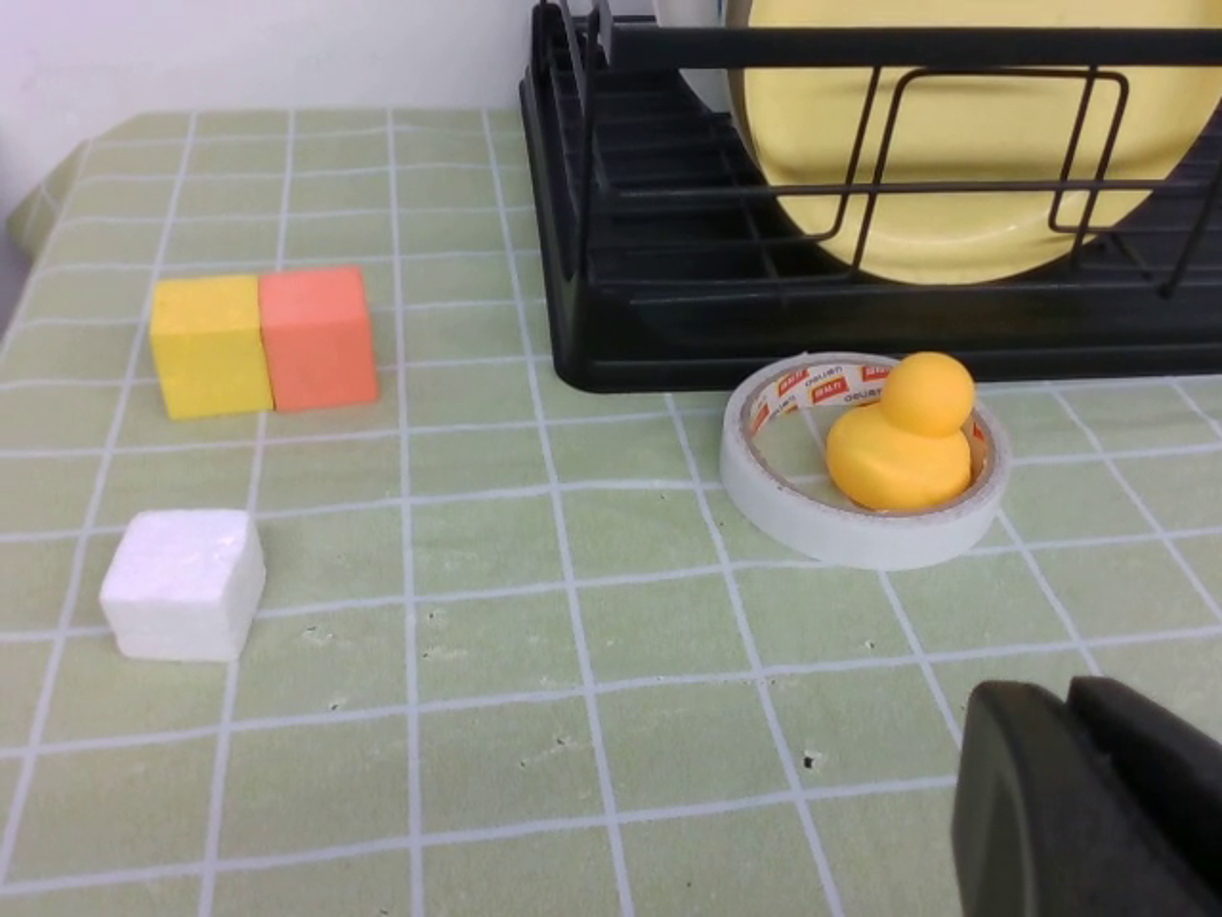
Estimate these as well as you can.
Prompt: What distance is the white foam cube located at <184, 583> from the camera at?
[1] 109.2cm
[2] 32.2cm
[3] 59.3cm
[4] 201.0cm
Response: 2

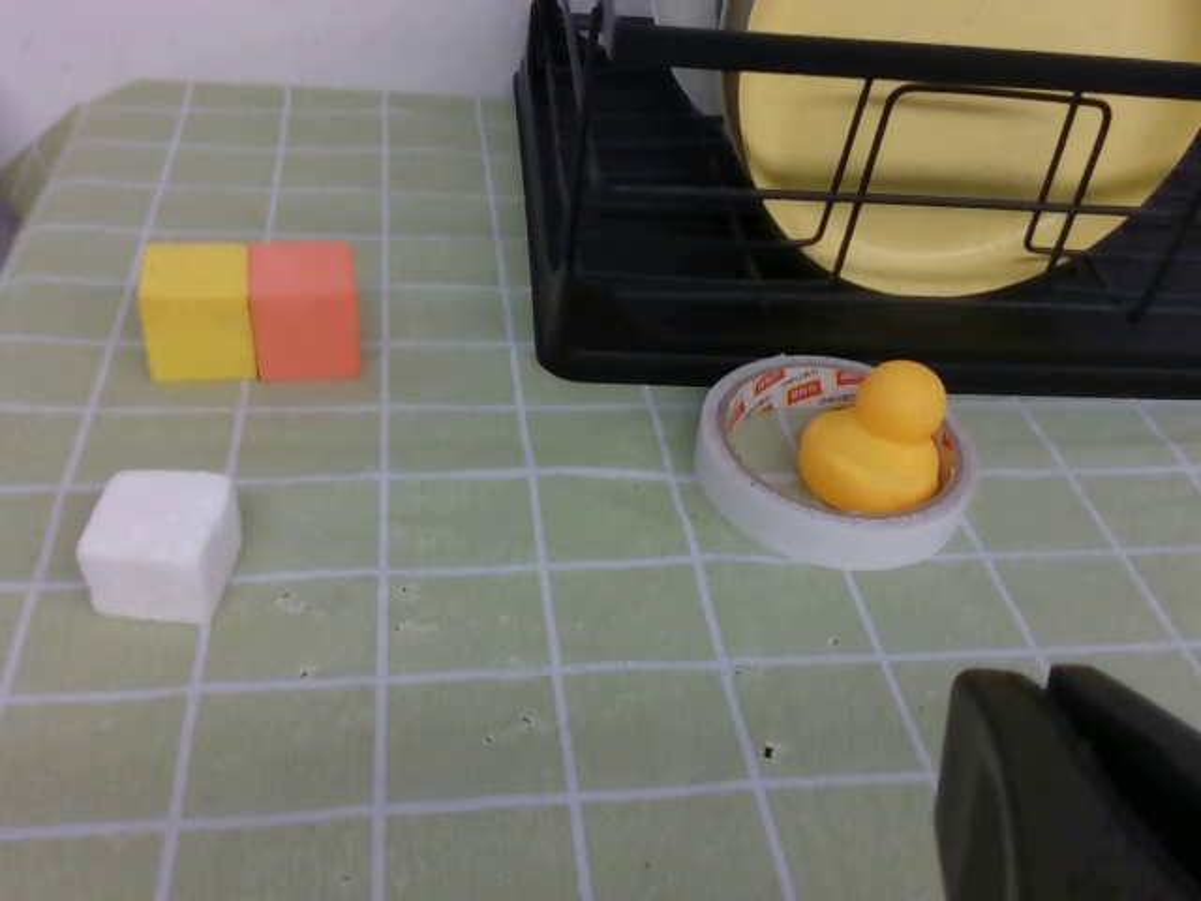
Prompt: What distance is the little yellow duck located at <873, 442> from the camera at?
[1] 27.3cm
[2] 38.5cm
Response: 2

